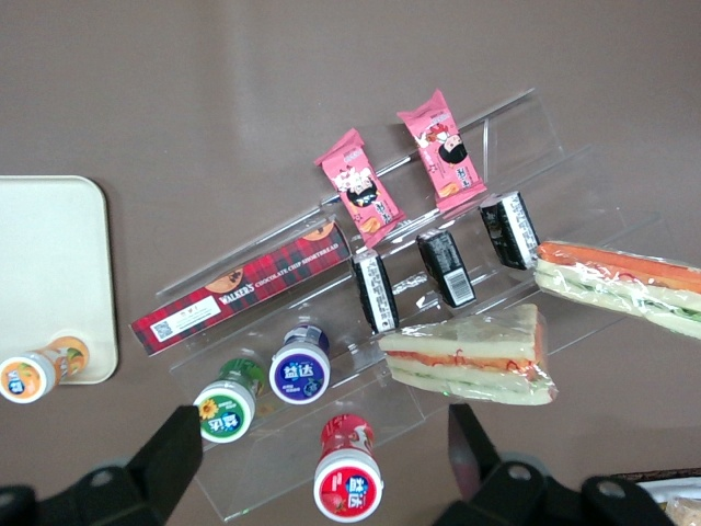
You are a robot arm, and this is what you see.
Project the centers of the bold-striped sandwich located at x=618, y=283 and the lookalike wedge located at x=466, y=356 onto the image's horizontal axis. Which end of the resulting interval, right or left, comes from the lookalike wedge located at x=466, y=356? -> Left
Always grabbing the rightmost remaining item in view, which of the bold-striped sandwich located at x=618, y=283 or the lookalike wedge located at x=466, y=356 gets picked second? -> The lookalike wedge
